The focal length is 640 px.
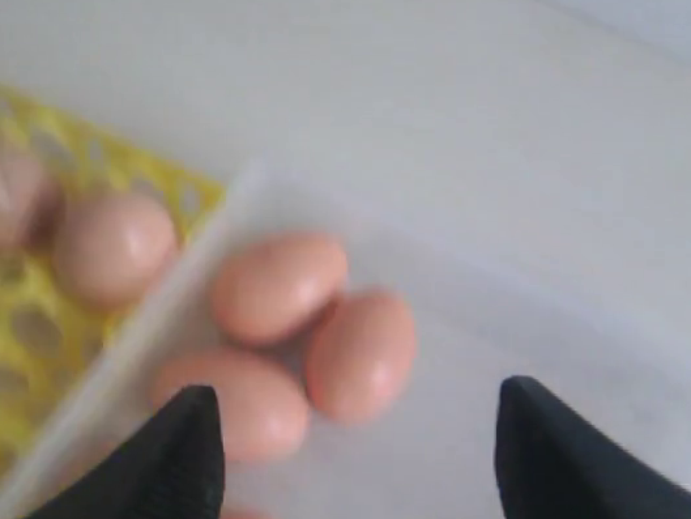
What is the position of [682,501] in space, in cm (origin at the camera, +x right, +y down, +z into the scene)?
(4.0, 2.8, 7.6)

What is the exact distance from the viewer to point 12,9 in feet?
1.036

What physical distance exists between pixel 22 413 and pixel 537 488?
7.56 inches

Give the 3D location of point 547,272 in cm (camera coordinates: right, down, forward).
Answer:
(9.5, 0.6, 30.2)

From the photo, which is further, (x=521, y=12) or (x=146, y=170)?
(x=521, y=12)

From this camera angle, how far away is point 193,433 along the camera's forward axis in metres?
0.101

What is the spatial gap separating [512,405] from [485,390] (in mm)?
174

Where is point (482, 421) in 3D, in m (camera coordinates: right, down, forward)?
(0.058, 0.068, 0.272)

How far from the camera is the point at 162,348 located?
25.8 cm

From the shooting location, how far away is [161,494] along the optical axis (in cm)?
8.8

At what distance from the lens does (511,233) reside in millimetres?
306

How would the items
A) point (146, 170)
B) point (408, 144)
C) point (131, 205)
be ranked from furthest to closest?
point (408, 144) → point (146, 170) → point (131, 205)

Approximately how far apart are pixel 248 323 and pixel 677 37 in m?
0.288

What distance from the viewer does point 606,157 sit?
32.9cm

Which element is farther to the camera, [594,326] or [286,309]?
[594,326]

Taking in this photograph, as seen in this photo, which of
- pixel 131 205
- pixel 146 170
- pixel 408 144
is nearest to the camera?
pixel 131 205

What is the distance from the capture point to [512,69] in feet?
1.122

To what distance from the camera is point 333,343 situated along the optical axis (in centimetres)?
22.8

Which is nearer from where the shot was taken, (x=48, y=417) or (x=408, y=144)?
(x=48, y=417)

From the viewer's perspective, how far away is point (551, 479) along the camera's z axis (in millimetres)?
93

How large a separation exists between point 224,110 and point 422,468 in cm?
18.6

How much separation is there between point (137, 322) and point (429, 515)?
13.6 cm

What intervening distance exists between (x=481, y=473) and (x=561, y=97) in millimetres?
197
